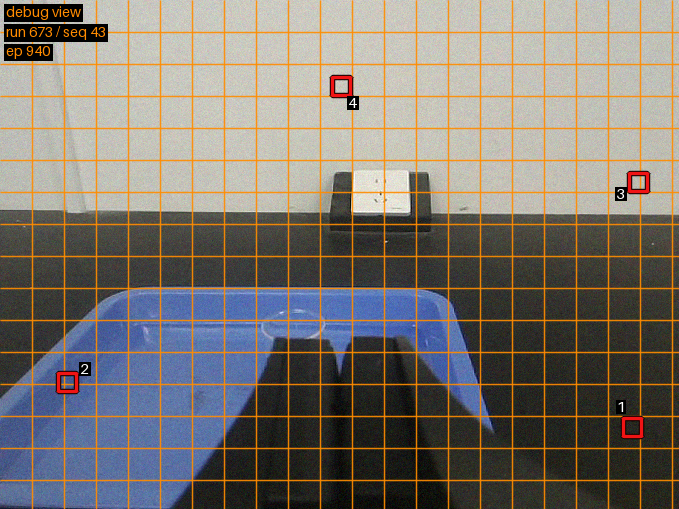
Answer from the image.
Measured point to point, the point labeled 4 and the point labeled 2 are 0.545 meters apart.
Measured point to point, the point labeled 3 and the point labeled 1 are 0.539 meters apart.
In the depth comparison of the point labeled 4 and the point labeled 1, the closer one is the point labeled 1.
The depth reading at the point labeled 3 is 0.786 meters.
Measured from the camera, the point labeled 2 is 0.405 meters away.
